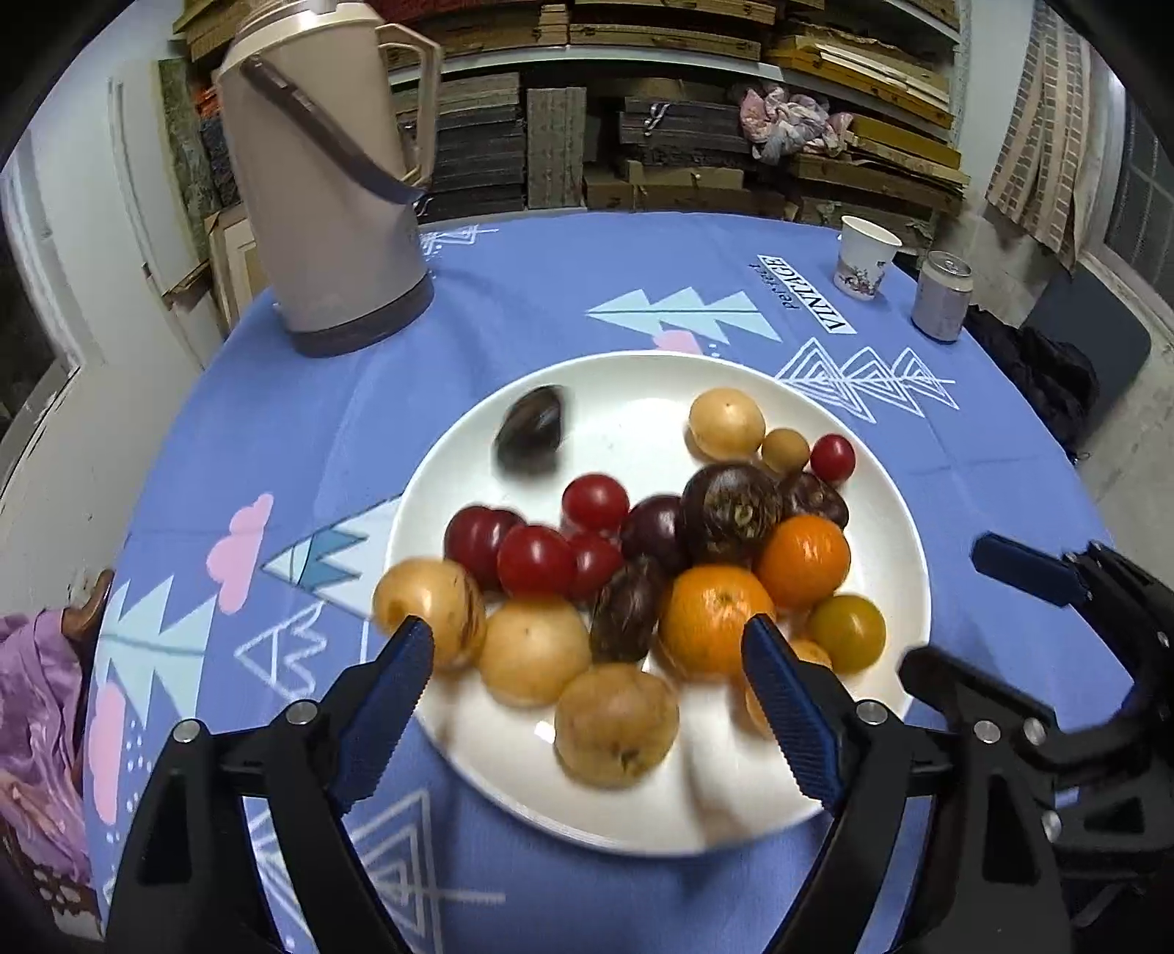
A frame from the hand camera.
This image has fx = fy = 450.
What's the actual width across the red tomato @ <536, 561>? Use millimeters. 29 millimeters.
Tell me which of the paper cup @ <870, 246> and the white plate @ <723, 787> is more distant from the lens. The paper cup.
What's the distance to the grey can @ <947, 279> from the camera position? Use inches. 12.3 inches.
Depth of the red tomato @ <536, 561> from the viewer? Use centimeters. 16.0 centimeters.
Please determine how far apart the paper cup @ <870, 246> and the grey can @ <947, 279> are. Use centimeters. 9.2 centimeters.
